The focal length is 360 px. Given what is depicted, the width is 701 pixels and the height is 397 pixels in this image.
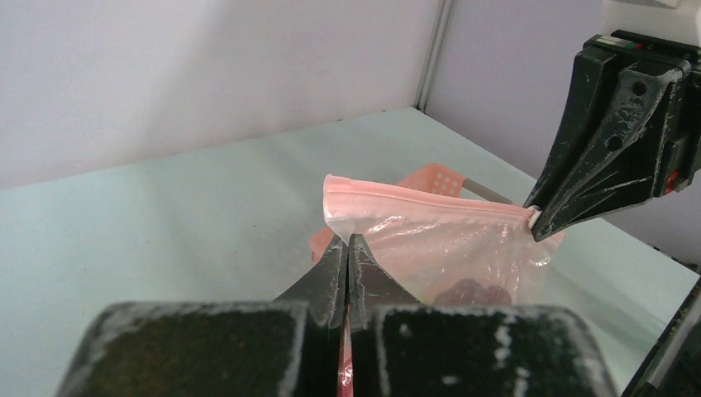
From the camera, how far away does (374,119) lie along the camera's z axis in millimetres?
894

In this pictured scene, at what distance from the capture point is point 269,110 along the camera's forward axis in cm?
74.4

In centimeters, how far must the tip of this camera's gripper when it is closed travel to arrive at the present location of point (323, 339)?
10.5

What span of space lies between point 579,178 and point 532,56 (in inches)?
26.23

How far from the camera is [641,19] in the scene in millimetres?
190

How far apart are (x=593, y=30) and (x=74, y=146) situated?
93.2cm

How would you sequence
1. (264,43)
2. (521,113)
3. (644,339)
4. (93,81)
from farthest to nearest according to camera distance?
(521,113) → (264,43) → (93,81) → (644,339)

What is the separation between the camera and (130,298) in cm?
41.5

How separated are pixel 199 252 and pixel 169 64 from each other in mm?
325

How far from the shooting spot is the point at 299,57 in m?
0.721

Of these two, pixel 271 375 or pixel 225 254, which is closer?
pixel 271 375

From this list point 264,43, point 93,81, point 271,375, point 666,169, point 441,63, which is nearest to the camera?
point 271,375

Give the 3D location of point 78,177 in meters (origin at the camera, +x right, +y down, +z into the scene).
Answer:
(-0.443, -0.035, 0.570)

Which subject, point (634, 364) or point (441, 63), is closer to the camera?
point (634, 364)

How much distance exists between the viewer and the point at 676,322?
1.641 feet

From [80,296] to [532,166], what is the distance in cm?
87.7

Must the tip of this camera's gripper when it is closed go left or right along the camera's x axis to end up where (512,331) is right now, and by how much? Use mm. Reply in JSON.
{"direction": "right", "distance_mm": 16}

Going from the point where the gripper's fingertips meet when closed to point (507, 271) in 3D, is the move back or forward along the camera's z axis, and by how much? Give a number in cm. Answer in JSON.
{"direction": "forward", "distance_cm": 9.6}

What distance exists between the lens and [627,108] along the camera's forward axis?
19.4cm

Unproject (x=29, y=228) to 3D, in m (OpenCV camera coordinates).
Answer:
(-0.437, 0.040, 0.475)

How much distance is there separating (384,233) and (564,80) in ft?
2.472

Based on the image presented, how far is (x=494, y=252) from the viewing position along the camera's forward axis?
0.756ft

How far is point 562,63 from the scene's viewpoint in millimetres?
723

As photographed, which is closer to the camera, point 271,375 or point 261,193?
point 271,375

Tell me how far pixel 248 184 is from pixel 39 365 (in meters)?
0.352

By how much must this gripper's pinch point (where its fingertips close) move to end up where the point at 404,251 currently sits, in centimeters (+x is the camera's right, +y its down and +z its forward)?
(2.7, 0.7, 2.9)

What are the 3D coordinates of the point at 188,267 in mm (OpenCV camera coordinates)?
(-215, 89, 461)
